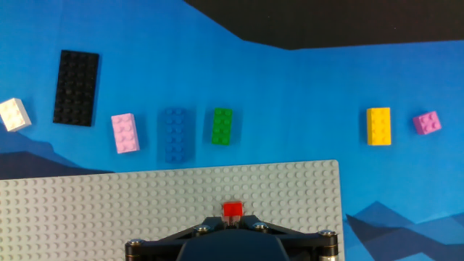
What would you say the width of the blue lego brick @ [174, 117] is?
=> 1.6 centimeters
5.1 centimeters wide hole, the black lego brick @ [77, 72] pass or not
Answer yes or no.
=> yes
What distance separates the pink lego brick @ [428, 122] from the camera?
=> 28.6 centimeters
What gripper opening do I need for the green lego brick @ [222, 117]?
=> 1.5 centimeters
